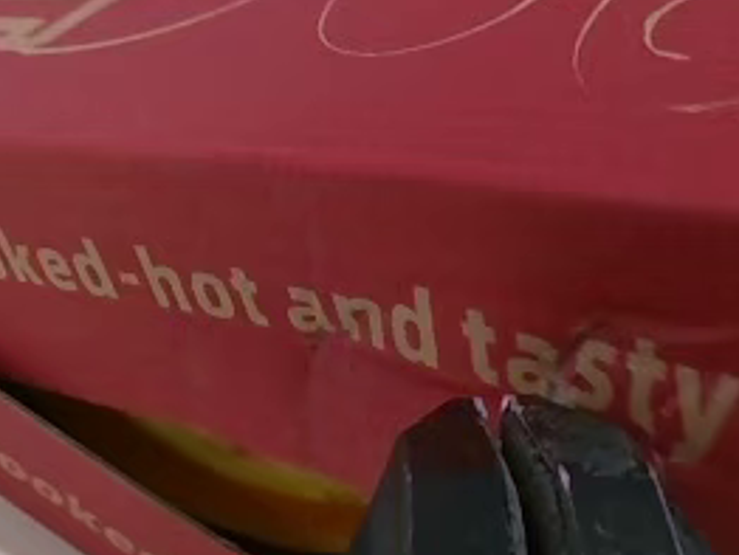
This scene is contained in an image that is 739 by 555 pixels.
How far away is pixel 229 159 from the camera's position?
113 mm

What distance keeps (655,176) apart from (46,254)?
0.083m

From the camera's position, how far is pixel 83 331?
14.7 centimetres

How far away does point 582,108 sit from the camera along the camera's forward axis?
0.097 metres

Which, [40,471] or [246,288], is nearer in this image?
[246,288]

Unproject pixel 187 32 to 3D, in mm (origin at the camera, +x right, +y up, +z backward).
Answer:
(-22, 30, -142)

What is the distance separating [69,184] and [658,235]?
0.072 m

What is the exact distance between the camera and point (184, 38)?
141 mm

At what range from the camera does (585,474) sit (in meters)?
0.080

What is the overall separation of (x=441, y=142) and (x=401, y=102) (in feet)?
0.034

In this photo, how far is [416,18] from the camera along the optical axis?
0.123m

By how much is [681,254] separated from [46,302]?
0.300ft

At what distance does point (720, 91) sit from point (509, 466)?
36mm

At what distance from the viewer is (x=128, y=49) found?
0.471 feet

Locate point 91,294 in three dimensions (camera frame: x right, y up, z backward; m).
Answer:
(-0.034, -0.002, -0.140)

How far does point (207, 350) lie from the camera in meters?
0.133

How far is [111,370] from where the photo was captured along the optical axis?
5.83 inches

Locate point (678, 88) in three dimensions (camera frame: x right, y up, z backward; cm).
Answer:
(2.6, 1.6, -9.5)

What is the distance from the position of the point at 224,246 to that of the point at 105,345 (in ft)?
0.111
